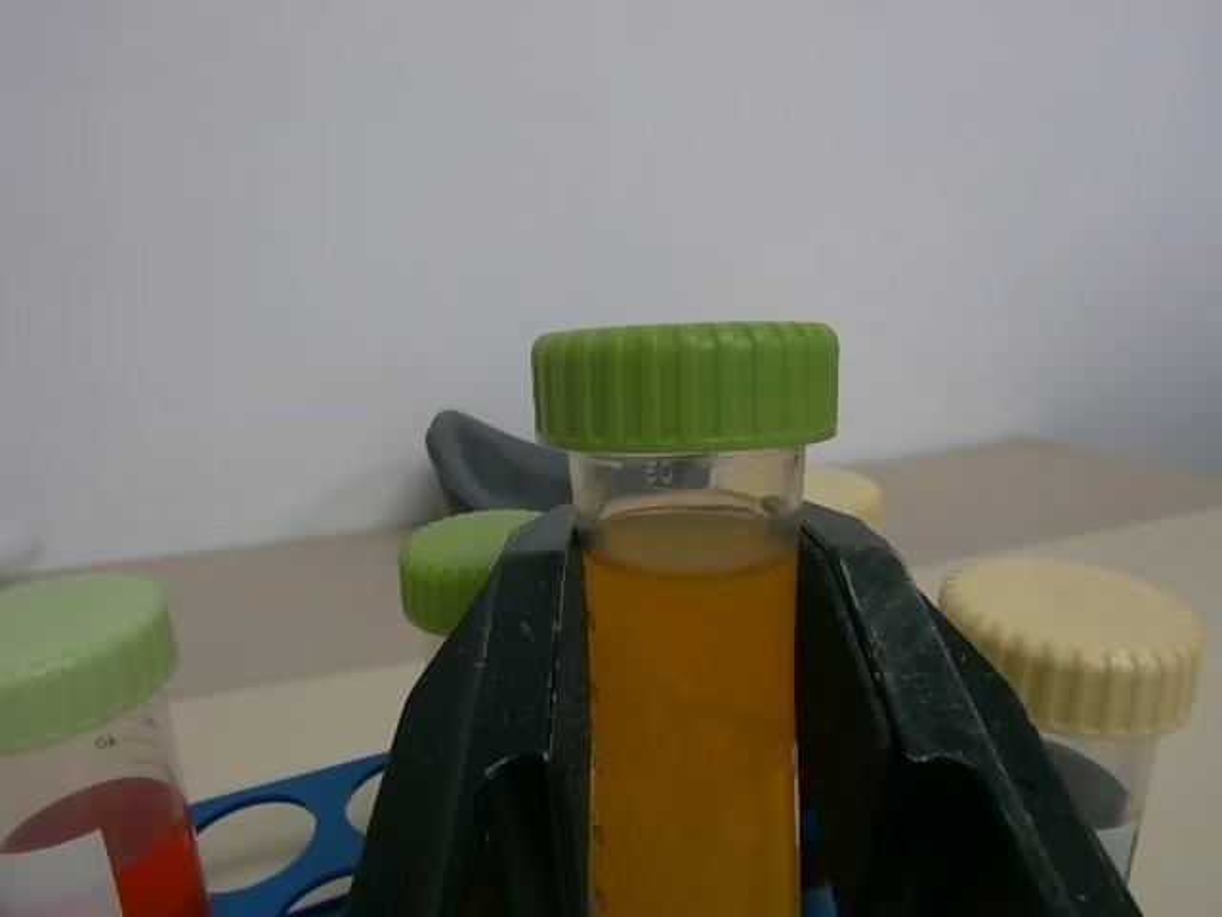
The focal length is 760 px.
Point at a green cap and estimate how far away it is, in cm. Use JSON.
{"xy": [728, 386], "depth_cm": 6.9}
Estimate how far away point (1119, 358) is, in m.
0.811
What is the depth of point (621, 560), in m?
0.081
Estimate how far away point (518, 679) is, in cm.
6.3
